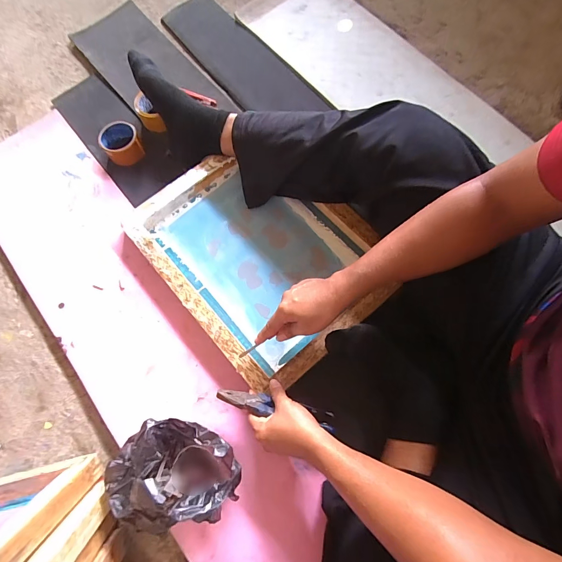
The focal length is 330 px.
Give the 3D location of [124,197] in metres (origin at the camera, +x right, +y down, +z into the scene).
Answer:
(-0.338, -0.180, 0.706)

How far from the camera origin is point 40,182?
0.74 meters

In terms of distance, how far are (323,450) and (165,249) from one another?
18.94 inches

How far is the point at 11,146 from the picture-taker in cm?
75.7

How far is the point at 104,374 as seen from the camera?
0.61 m

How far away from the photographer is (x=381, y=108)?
52.1 cm

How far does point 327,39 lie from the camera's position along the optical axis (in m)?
0.82

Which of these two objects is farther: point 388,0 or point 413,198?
point 388,0

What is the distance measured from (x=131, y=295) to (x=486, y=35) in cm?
103.9

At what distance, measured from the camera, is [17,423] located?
0.60m

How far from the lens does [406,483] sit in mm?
376

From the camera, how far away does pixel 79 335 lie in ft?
2.06

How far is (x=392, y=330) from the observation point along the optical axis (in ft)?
1.78

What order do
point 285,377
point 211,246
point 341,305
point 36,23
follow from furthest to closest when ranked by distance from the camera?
point 36,23 > point 211,246 > point 285,377 > point 341,305

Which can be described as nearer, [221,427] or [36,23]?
[221,427]

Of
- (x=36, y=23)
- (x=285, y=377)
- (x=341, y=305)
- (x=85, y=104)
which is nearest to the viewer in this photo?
(x=341, y=305)

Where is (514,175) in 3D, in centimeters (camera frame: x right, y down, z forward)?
(25.8, -11.6, 36.2)

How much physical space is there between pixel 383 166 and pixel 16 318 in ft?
2.46

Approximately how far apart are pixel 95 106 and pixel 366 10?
727mm

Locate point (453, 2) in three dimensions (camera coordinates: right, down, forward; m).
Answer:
(0.449, -0.723, 0.853)

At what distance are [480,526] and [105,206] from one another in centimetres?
79.8

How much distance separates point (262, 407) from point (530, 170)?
468mm

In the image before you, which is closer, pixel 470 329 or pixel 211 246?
pixel 470 329
